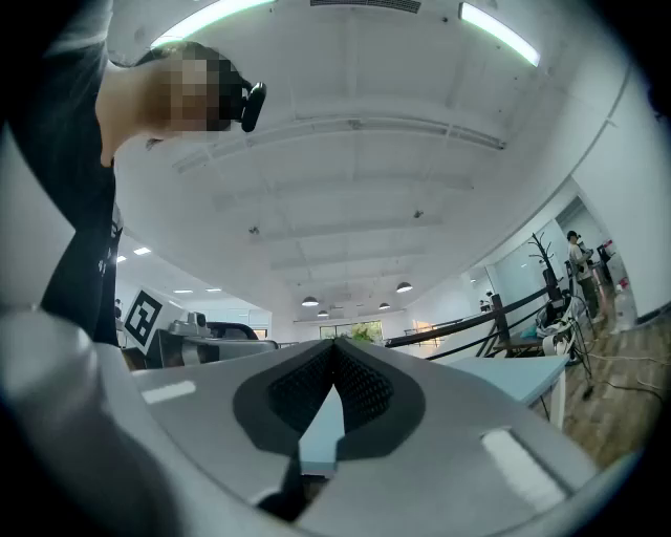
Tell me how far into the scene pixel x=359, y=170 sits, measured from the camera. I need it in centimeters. 260
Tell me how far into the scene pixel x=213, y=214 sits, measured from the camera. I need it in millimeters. 2792
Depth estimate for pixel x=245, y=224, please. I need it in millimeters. 3477
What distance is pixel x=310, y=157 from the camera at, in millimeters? 2286
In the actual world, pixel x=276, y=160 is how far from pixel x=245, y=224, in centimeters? 189
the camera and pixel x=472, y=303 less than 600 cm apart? Yes
